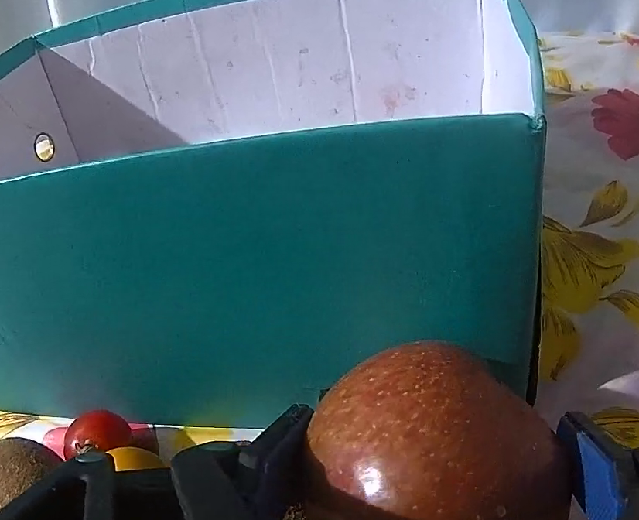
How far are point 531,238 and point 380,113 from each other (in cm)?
21.9

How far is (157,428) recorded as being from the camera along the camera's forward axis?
8.00 inches

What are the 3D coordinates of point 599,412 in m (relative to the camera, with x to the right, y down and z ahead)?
(0.090, 0.050, 0.168)

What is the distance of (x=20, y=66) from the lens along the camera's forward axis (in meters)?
0.32

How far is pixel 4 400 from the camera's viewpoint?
22.0cm

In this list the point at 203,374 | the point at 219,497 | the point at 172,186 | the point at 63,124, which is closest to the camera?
the point at 219,497

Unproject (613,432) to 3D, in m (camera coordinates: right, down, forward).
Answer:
(0.092, 0.055, 0.160)

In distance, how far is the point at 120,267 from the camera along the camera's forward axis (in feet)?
0.49

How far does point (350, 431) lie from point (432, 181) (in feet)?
0.18

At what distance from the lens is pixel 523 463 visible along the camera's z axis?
9.4 centimetres

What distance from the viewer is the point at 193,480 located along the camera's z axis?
8.5cm

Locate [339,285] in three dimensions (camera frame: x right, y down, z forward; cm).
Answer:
(0.5, 0.6, 14.3)

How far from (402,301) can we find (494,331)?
0.03 metres

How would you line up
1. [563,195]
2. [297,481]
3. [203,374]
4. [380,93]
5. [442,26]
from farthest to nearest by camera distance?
1. [380,93]
2. [442,26]
3. [563,195]
4. [203,374]
5. [297,481]

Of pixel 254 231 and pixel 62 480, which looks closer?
pixel 62 480

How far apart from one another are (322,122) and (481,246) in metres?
0.23

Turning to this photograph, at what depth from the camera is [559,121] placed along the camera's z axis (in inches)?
12.47

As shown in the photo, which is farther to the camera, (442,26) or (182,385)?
(442,26)

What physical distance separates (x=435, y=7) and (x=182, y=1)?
0.14 meters

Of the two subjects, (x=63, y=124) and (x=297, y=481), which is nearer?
(x=297, y=481)

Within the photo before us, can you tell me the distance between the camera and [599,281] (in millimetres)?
213

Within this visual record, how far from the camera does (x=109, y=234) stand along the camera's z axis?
0.14 meters

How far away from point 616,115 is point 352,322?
256 millimetres
